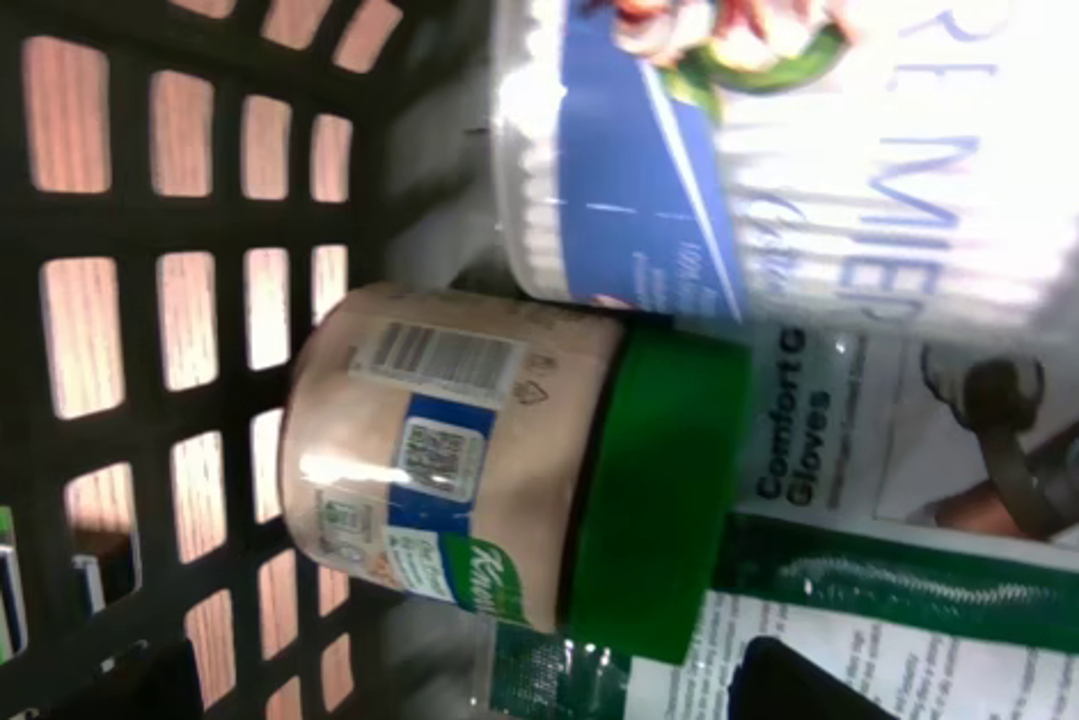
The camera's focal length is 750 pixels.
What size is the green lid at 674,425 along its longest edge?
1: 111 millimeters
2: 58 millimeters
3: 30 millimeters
2
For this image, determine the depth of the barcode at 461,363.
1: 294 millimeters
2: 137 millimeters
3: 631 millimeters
2
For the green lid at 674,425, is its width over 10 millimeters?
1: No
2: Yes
2
